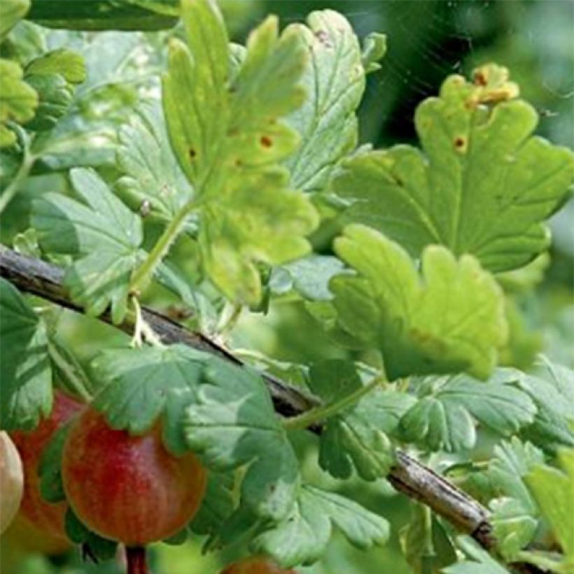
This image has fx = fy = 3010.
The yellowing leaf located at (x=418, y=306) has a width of 2.4 centimeters.
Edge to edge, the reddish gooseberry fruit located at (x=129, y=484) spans 2.0 centimeters.
